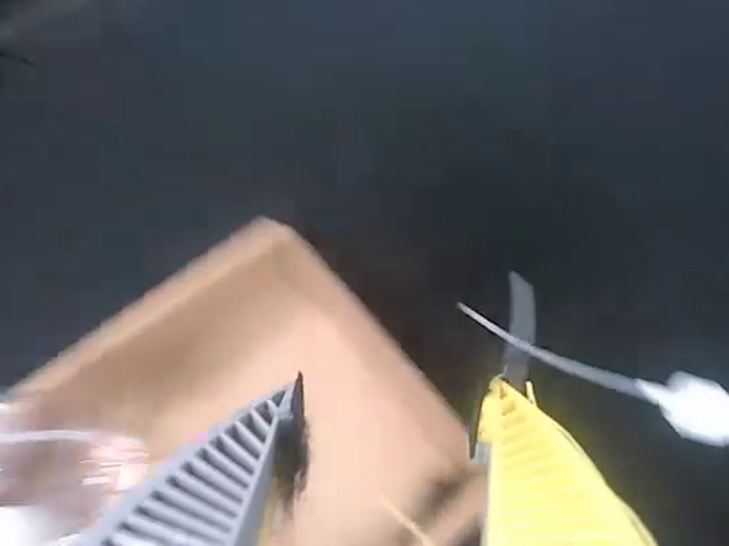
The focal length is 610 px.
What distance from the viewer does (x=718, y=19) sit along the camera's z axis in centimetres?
37.7

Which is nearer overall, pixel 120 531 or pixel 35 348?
pixel 120 531

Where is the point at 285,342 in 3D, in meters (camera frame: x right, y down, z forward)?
(-0.041, 0.036, 0.313)

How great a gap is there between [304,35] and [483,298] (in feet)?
0.68

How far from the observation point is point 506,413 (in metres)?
0.12

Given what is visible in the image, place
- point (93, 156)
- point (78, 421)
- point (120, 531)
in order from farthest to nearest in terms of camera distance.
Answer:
1. point (93, 156)
2. point (78, 421)
3. point (120, 531)

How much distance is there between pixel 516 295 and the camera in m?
0.31

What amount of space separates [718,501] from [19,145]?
421 millimetres

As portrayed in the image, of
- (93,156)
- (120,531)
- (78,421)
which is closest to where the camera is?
(120,531)

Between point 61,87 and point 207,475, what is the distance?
0.37 meters

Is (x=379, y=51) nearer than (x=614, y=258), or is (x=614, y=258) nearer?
(x=614, y=258)

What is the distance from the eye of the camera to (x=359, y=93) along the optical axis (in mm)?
373

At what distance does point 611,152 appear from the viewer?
34.6cm

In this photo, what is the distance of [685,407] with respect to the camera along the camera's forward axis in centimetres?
28.7

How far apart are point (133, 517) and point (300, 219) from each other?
0.26m

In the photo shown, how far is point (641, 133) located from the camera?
35.0 cm

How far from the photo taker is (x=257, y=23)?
40.1 cm

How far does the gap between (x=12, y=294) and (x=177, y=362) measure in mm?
103

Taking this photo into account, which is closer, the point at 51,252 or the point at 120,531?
the point at 120,531

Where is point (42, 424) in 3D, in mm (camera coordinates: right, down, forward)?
(-158, 74, 299)

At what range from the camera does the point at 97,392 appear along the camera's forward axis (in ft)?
0.99

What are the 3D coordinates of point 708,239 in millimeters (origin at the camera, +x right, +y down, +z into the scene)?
(180, -17, 322)

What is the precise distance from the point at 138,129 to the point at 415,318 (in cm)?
20.6
